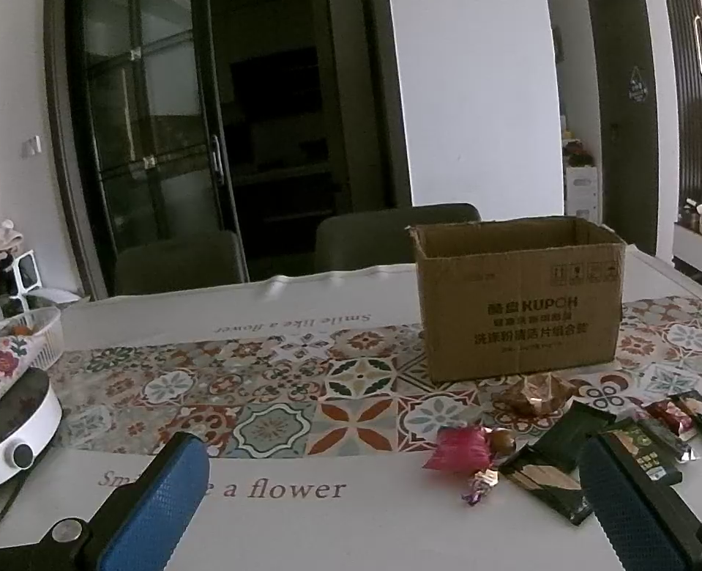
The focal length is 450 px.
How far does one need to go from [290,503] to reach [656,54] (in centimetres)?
311.0

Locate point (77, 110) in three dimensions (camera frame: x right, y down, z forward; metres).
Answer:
(-1.289, -0.821, 1.709)

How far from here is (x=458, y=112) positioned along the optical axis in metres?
1.522

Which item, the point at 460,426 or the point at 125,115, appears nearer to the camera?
the point at 460,426

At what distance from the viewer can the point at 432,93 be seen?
1.507 metres

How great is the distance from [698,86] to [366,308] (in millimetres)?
2687

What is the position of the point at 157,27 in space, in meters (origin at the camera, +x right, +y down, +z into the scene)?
(-0.863, -1.117, 1.594)

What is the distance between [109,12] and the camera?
1572 mm

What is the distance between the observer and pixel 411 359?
22.20 inches

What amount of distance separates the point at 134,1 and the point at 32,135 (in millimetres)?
767

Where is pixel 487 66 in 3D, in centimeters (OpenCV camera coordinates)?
(48.1, -80.8, 145.4)

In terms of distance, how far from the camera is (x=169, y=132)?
175.8 cm

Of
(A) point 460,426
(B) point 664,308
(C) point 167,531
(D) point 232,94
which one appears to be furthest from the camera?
(D) point 232,94

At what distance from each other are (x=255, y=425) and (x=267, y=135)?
1537 millimetres

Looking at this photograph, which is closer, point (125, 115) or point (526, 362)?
point (526, 362)

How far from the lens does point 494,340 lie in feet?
1.543

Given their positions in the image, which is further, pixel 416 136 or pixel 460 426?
pixel 416 136

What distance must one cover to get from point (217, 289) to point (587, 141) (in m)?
3.679

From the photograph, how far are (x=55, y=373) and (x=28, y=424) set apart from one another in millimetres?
309

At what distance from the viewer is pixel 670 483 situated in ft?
0.908

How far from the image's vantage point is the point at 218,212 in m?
1.841

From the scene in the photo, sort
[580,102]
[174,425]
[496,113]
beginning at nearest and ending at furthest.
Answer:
[174,425] → [496,113] → [580,102]

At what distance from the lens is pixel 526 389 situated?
1.323ft
